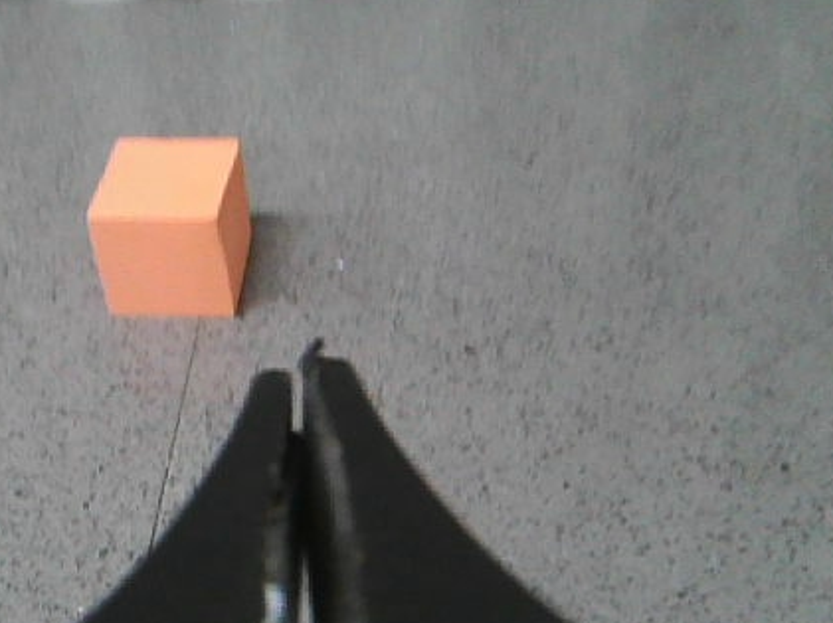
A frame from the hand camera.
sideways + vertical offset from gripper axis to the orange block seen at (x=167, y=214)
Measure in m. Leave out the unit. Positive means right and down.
-0.057, 0.096
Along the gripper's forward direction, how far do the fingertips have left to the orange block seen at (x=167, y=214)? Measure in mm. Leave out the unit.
293
